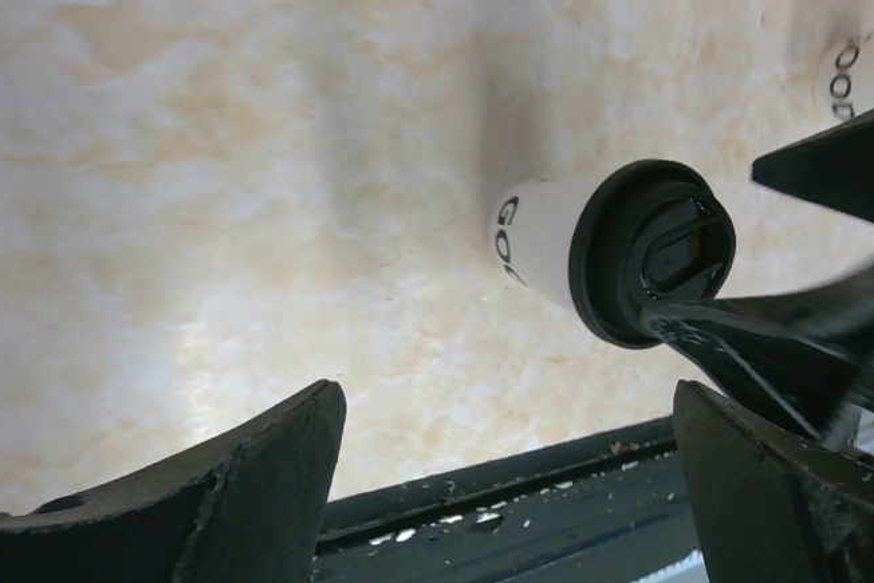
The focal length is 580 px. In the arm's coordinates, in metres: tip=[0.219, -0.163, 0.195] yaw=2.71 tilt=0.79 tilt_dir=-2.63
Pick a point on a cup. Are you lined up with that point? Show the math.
Cup: pixel (613, 241)
Spot straight below the gripper: (323, 278)
Offset right in the picture ≈ 0.098 m
Offset up in the picture ≈ 0.026 m
Picture right, in the arm's axes = (cos(yaw), sin(yaw)) = (cos(2.71), sin(2.71)) = (-0.908, 0.418)
Picture up, in the arm's axes = (-sin(yaw), cos(yaw)) = (-0.418, -0.908)
Move = offset right · picture right + offset up · picture up = 0.098 · (-0.908, 0.418) + 0.026 · (-0.418, -0.908) = (-0.100, 0.017) m
New position = tip + move = (0.219, -0.163) + (-0.100, 0.017) = (0.119, -0.146) m
Distance to move = √((-0.100)² + 0.017²) = 0.101 m
Lined up (within 0.02 m)? 0.101 ≥ 0.02, so no
